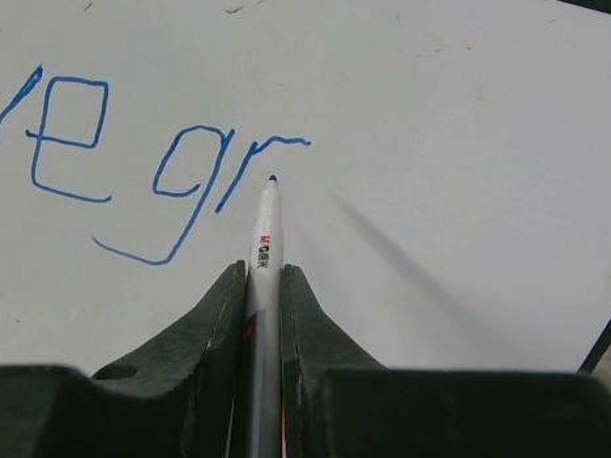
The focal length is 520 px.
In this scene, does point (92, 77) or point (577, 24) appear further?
point (92, 77)

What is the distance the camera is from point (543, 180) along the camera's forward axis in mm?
213

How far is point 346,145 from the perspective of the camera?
0.220 m

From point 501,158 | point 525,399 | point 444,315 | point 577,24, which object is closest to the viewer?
point 525,399

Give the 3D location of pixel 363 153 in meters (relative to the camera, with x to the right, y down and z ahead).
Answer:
(0.025, -0.032, 0.220)

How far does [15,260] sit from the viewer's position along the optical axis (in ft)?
0.891

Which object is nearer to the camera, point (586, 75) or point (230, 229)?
point (586, 75)

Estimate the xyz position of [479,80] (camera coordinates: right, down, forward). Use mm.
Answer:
(68, -58, 202)

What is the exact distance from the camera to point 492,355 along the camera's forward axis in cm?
24.9

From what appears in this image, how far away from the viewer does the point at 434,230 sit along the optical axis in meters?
0.229

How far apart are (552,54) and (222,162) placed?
141mm

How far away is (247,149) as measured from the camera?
0.746 feet

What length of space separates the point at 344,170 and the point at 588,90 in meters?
0.099

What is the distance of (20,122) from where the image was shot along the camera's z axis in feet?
0.780

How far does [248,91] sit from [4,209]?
0.484 ft

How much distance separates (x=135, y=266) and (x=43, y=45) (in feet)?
0.372

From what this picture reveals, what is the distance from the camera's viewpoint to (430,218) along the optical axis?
227 mm
